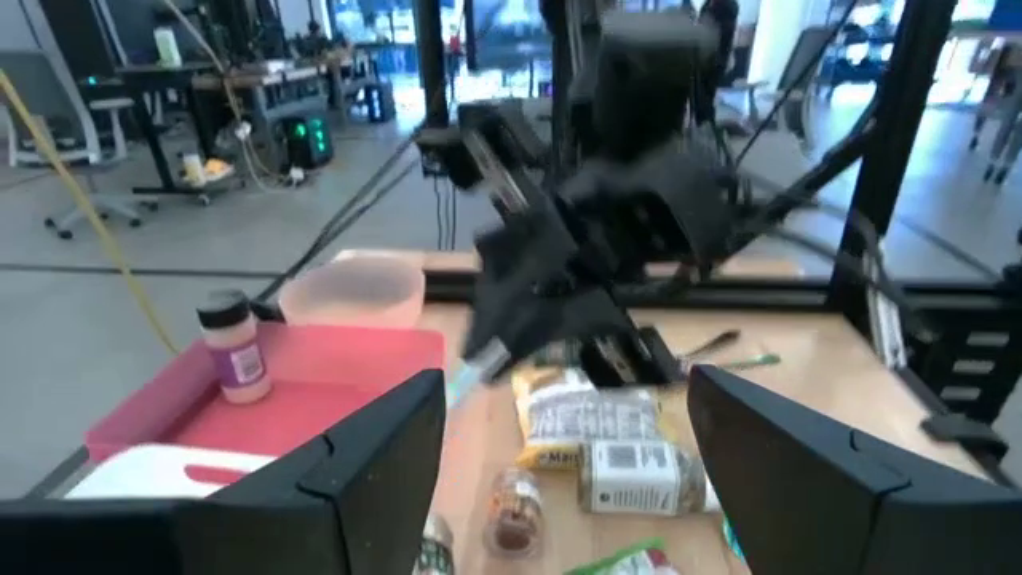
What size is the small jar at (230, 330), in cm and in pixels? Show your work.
True span ≈ 11.6 cm
Opposite edges: (220, 292), (249, 401)
Span in pixels = √((249 - 220)² + (401 - 292)²) = 113 px
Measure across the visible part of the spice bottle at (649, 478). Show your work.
True span ≈ 5.3 cm
Opposite edges: (649, 441), (649, 513)
Span in pixels = 513 - 441 = 72 px
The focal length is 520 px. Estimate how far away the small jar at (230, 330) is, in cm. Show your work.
Distance = focal length × true span / span in pixels = 520 × 11.6 / 113 = 53.4 cm
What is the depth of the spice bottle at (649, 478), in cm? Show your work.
Distance = focal length × true span / span in pixels = 520 × 5.3 / 72 = 38.3 cm
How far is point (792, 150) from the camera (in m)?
1.129
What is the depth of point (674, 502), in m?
0.387
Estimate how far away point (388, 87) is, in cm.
533.3
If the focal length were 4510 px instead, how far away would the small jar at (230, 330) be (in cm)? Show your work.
Distance = focal length × true span / span in pixels = 4510 × 11.6 / 113 = 463.0 cm
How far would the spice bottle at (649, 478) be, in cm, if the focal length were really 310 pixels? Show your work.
Distance = focal length × true span / span in pixels = 310 × 5.3 / 72 = 22.8 cm
